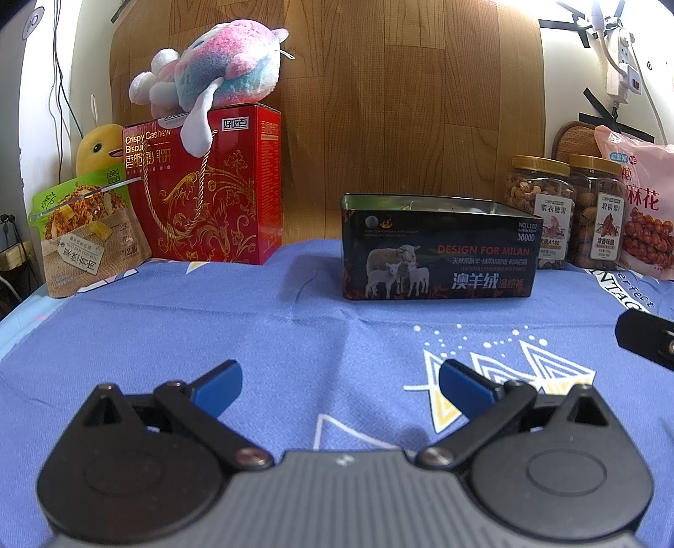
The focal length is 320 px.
What is the distance between the camera and the open black tin box? Answer in metres. Leave out the unit. 0.263
Locate a green snack pouch and estimate the distance from the camera (metres). x=84, y=232, 0.284 m
Do you see a red biscuit box anywhere? yes
Work out how far point x=372, y=26 is from the camera's viewpoint. Answer in metres. Leave out the unit. 0.323
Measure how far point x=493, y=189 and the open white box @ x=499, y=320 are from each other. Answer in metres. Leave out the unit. open white box not found
Tell me: point x=389, y=116 or point x=528, y=399, which is nearer the camera? point x=528, y=399
Find the blue cloth. Give the pixel, then the depth in metres. x=252, y=329, 0.230 m
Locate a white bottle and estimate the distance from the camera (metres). white bottle not visible
